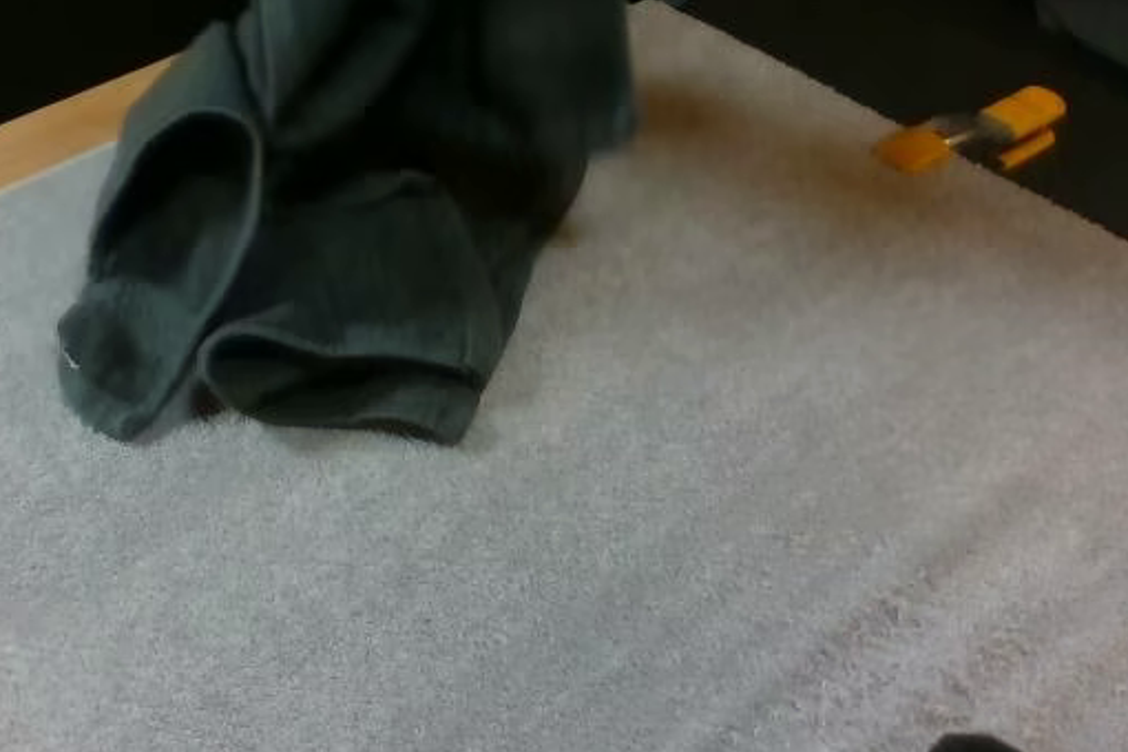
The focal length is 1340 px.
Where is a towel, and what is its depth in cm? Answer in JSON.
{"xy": [328, 253], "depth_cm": 56.4}
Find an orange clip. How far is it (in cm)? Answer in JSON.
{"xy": [976, 131], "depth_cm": 71.1}
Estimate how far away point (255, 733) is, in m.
0.455
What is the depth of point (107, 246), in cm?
57.8
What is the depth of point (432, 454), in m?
0.541
